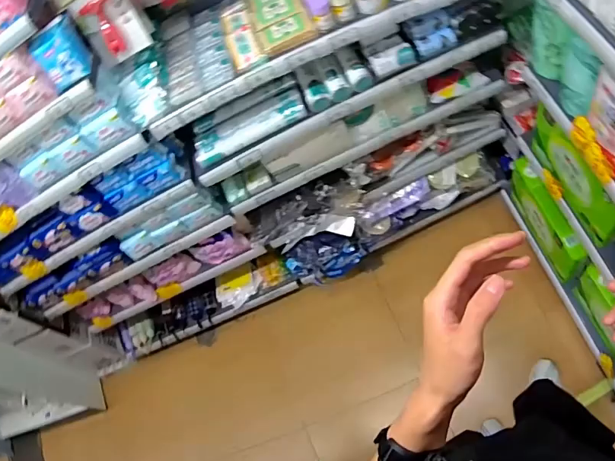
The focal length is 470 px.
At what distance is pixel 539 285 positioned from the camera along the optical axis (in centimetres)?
156.6

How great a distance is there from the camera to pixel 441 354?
1.178 ft

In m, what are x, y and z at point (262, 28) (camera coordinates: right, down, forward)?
(-0.118, -0.434, 0.972)

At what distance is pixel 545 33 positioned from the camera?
0.912 metres

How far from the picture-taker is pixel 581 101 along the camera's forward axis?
88.7 cm

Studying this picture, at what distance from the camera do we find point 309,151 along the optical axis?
1.276 m

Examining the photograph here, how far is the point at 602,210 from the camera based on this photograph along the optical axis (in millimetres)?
1020

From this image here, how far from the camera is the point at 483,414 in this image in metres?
1.521

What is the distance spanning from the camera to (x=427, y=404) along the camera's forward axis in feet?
1.235

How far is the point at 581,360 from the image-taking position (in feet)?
4.493
